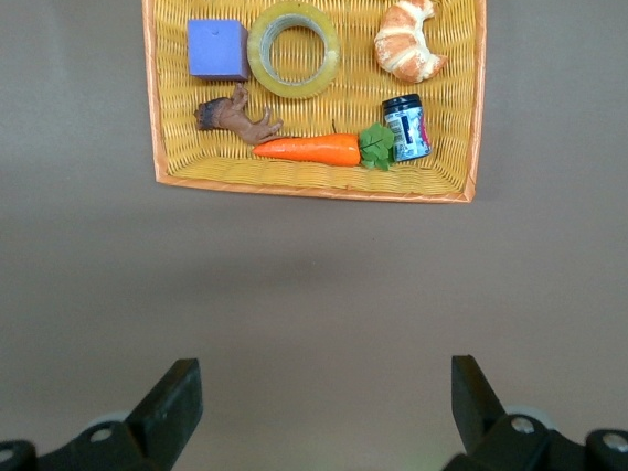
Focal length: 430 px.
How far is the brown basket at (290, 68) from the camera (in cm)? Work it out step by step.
True size ~ 39.4 cm
Opposite edges: (147, 63), (483, 76)
Apparent size = sqrt((483 - 147)**2 + (76 - 63)**2) = 336 px
Depth = focal length * true size / apparent size = 430 * 39.4 / 336 = 50.4 cm
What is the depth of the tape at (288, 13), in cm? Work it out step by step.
True size ~ 11.1 cm
Opposite edges: (294, 1), (294, 97)
Apparent size = 97 - 1 = 96 px
Depth = focal length * true size / apparent size = 430 * 11.1 / 96 = 49.7 cm
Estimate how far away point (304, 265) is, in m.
0.593
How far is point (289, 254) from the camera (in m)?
0.591
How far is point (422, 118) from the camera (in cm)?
53.2
